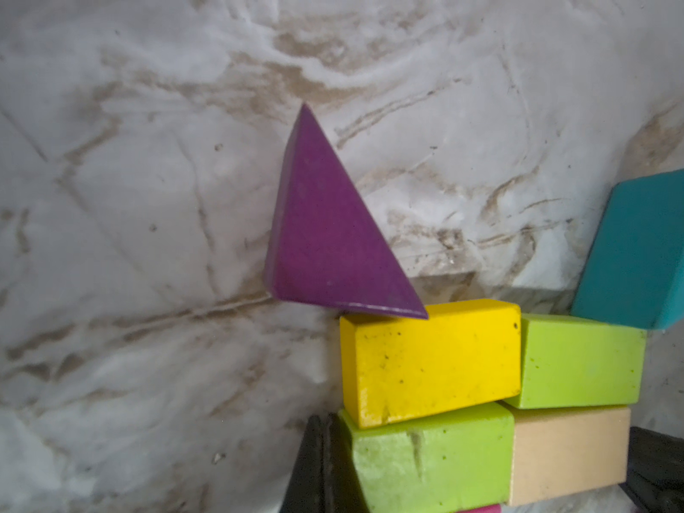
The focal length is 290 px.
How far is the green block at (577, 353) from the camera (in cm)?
9.9
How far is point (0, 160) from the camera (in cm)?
7.3
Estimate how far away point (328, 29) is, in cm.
9.1
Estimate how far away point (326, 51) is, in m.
0.092
